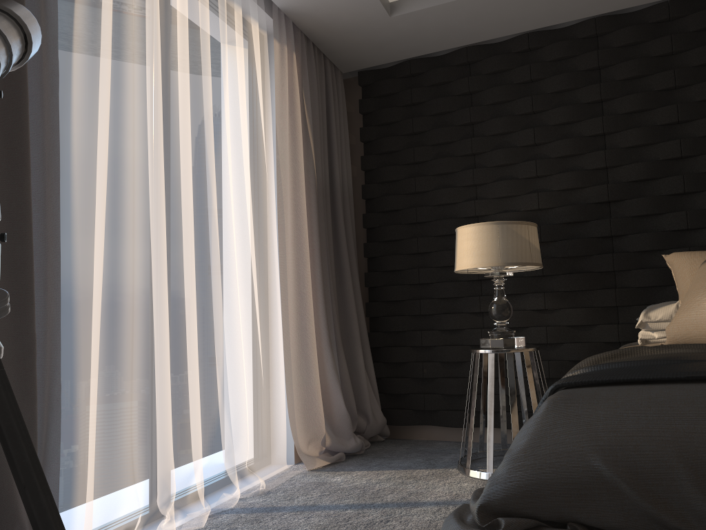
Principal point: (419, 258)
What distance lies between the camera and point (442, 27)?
3.63 m

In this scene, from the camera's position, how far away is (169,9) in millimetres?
2411

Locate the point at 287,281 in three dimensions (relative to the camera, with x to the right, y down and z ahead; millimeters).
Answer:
(-709, 123, 3243)

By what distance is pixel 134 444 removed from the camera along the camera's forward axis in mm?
2140

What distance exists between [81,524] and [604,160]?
299cm

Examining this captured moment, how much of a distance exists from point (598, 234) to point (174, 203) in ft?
7.45

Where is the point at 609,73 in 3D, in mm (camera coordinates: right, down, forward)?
(1107, -1082, 3541)

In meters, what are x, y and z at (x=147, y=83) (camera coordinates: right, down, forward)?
(-1.01, -0.65, 2.26)

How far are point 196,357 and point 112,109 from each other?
97 cm

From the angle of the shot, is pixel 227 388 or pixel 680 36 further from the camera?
pixel 680 36

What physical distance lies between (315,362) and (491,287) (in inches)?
45.8

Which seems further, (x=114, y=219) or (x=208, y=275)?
(x=208, y=275)

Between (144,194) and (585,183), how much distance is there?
2373mm

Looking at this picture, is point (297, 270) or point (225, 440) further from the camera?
point (297, 270)

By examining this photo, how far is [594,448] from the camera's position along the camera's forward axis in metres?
1.34

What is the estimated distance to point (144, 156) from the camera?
87.9 inches

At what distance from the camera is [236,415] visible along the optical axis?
8.98 feet

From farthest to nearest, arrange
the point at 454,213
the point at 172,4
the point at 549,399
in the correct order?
the point at 454,213
the point at 172,4
the point at 549,399

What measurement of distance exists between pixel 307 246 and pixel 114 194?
1.34 m

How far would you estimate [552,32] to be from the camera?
3691 millimetres

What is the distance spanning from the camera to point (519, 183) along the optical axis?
3.69 metres

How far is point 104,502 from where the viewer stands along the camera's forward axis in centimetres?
200

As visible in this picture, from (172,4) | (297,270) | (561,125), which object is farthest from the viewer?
(561,125)
